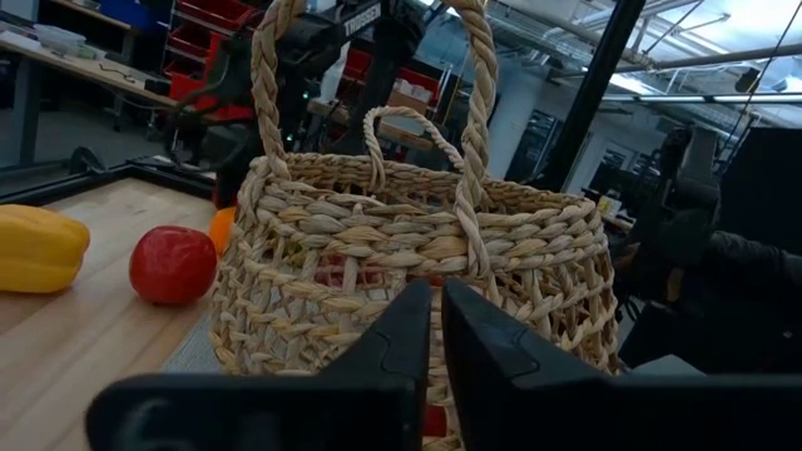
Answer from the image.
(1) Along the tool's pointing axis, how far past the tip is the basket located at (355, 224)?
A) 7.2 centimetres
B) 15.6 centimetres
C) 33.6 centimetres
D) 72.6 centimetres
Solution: A)
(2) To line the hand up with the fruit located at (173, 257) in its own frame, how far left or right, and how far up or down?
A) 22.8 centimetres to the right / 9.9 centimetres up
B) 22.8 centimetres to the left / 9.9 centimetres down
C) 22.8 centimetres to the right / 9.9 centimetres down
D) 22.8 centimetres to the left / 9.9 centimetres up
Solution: B)
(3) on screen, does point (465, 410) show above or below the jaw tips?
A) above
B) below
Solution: B)
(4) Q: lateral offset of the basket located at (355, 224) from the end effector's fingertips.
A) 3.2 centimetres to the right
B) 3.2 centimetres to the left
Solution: B)
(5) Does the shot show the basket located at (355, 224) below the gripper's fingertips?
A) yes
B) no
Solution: B)
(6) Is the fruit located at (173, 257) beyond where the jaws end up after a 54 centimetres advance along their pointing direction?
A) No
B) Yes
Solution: A)
